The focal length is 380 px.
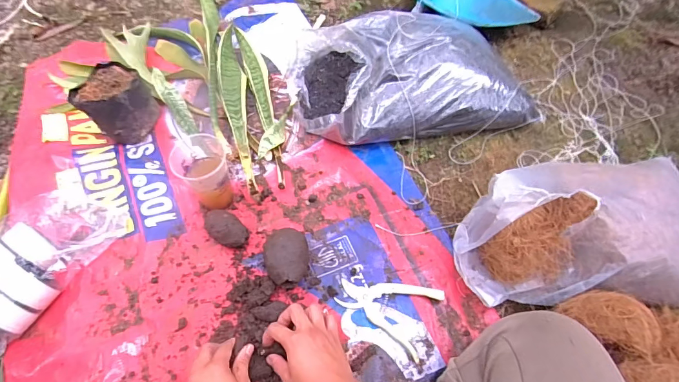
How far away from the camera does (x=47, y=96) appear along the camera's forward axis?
0.925 m

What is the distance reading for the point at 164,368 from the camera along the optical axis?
558 mm

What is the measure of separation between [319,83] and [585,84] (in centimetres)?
58.9

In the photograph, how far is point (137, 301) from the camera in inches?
24.14

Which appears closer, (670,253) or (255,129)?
(670,253)

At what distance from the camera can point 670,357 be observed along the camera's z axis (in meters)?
0.482

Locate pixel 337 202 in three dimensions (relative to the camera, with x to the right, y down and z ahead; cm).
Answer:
(-0.7, 2.1, 70.2)

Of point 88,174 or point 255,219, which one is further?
point 88,174

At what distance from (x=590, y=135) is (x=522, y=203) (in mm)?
369

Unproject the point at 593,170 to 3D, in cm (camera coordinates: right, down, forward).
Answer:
(37.2, -3.0, 59.3)

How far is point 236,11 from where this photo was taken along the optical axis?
1.077 metres

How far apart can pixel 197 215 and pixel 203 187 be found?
0.117 metres

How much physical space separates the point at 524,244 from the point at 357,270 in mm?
249

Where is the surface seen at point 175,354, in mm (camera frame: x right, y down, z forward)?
(-255, 254, 568)

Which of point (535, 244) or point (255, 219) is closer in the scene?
point (535, 244)

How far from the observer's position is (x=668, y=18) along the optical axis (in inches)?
41.85

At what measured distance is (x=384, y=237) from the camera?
2.175ft

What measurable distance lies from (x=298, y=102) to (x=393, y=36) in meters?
0.227

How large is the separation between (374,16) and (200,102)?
0.433 meters

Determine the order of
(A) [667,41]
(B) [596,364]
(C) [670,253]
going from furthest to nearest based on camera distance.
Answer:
(A) [667,41] → (C) [670,253] → (B) [596,364]

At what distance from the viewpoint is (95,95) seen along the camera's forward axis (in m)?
0.744

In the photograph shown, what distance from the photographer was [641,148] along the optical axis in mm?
789

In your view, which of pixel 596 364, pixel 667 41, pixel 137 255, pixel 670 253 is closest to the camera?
pixel 596 364
